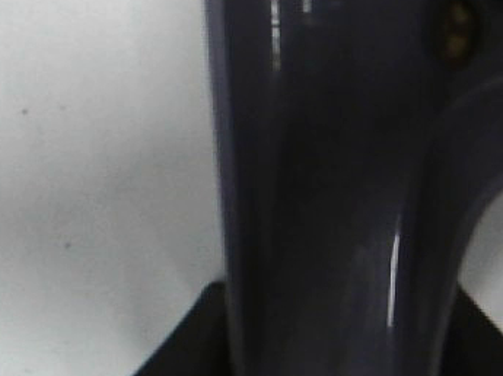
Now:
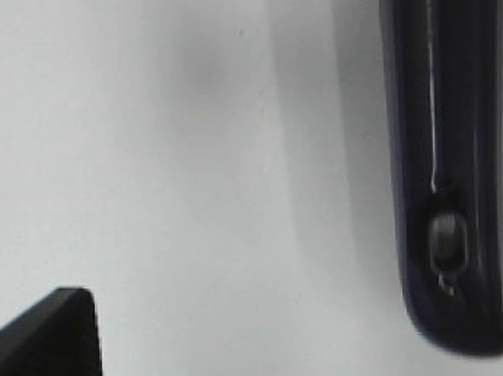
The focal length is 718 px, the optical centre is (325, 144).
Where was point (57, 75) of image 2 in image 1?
out of view
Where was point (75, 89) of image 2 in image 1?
out of view
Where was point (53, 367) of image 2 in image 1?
on the gripper
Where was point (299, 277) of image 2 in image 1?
out of view
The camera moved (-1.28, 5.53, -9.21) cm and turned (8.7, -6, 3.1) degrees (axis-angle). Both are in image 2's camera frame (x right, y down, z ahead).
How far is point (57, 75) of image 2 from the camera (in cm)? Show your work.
Match in image 1: out of view, so can't triangulate
Estimated depth ≈ 23.3 cm
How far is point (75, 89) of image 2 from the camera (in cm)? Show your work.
Match in image 1: out of view, so can't triangulate
Estimated depth ≈ 23.4 cm
